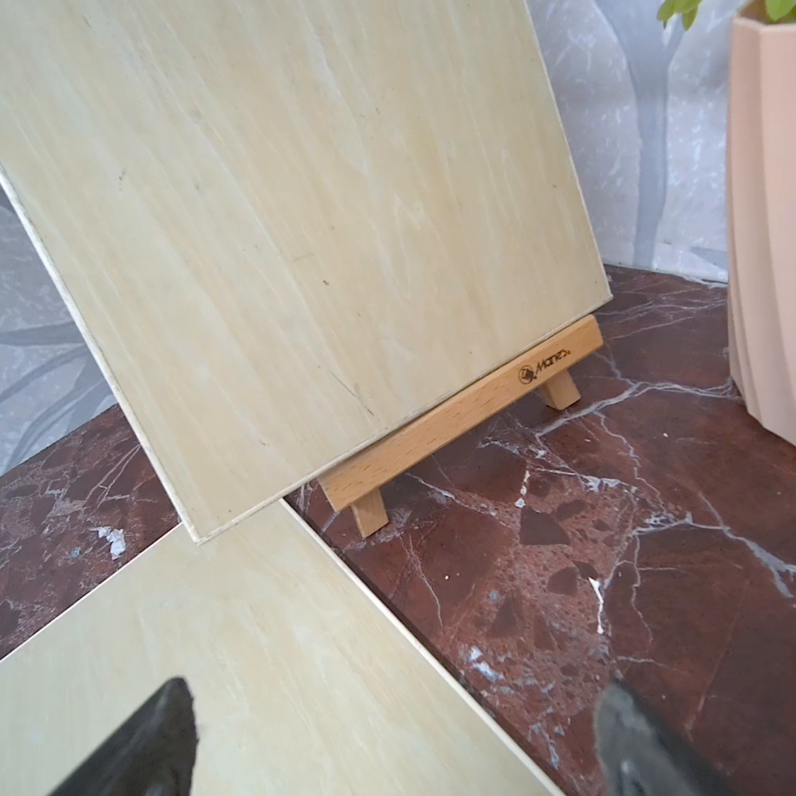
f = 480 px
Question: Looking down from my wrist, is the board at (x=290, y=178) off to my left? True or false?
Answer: true

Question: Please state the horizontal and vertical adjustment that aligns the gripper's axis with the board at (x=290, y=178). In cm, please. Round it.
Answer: 5 cm to the left, 9 cm up

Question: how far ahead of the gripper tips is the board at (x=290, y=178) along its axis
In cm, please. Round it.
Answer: 20 cm

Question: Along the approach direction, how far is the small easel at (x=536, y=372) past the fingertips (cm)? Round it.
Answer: 22 cm

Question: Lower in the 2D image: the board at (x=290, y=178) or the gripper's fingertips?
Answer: the gripper's fingertips

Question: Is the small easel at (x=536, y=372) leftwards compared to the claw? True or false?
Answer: false

